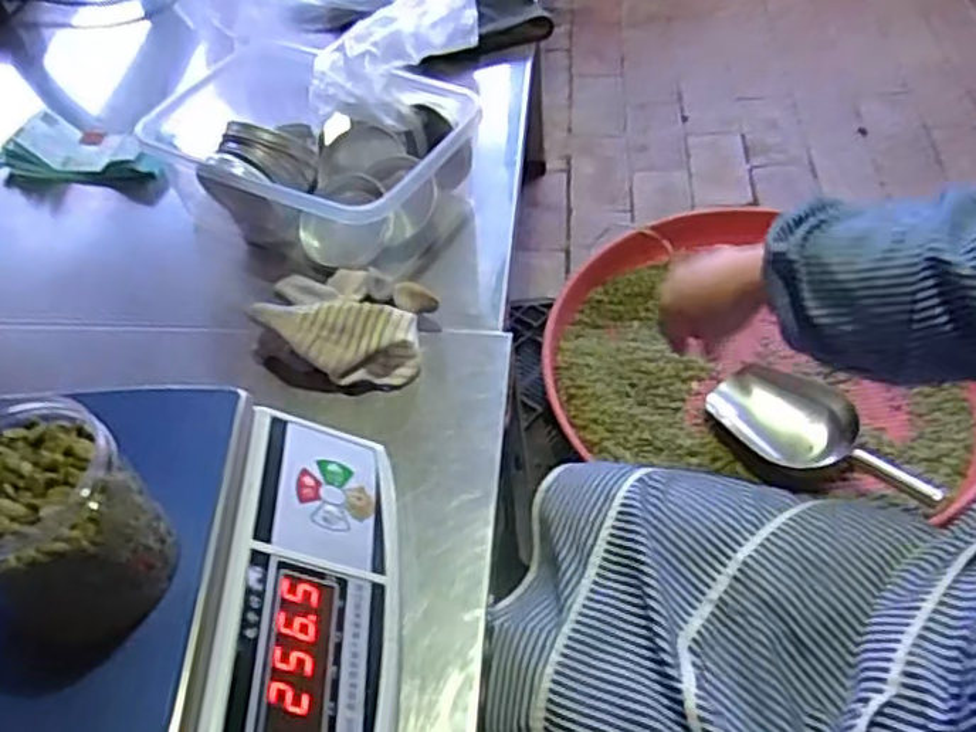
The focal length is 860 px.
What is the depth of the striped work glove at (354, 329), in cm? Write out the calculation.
Endpoints: (248, 309), (437, 309)
True span: about 15.2 cm
Span in pixels = 437 - 248 = 189 px
Distance from the camera = focal length * true span / span in pixels = 860 * 15.2 / 189 = 69.2 cm
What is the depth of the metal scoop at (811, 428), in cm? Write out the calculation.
Endpoints: (719, 436), (947, 493)
True span: about 26.6 cm
Span in pixels = sqrt((947 - 719)^2 + (493 - 436)^2) = 235 px
Distance from the camera = focal length * true span / span in pixels = 860 * 26.6 / 235 = 97.3 cm
